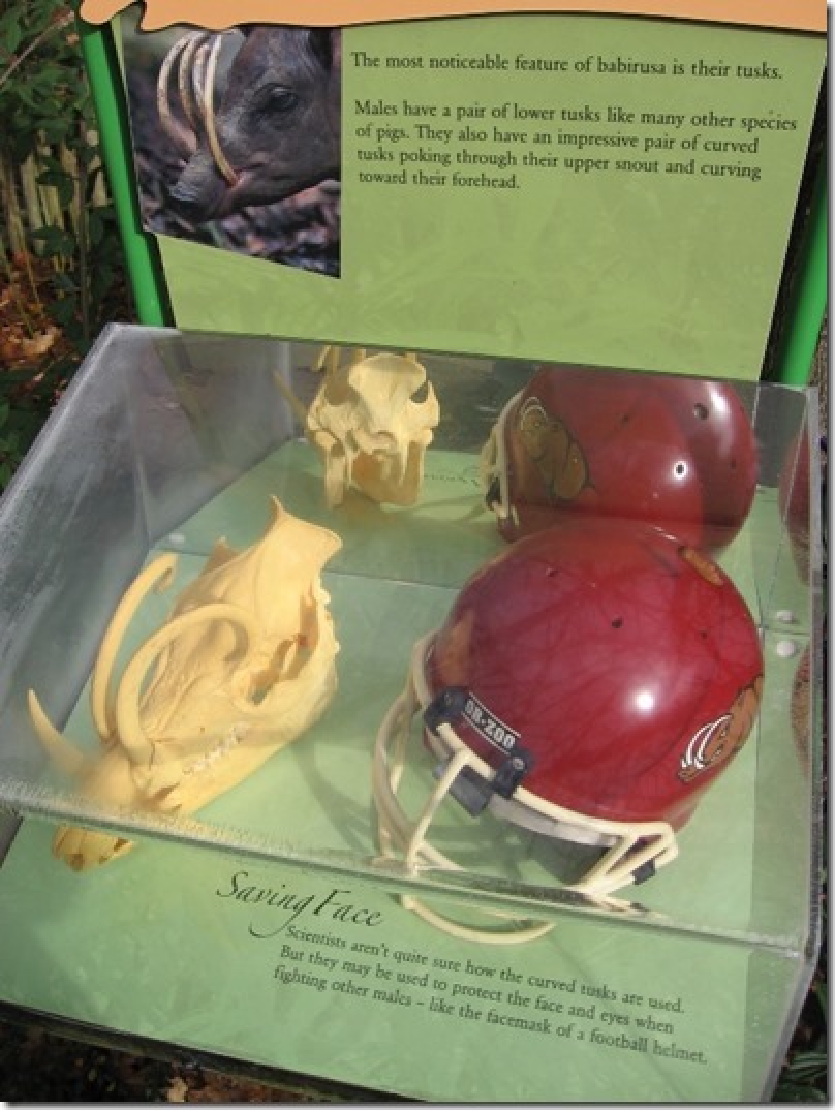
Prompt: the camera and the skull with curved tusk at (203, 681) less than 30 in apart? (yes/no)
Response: No

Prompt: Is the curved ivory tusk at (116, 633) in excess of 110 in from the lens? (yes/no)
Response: No

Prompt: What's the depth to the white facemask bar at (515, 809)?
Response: About 117.6 cm

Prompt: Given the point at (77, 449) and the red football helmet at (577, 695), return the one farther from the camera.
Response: The point at (77, 449)

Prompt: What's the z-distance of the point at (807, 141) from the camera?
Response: About 118.5 cm

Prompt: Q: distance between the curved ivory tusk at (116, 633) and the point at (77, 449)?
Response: About 21.8 cm

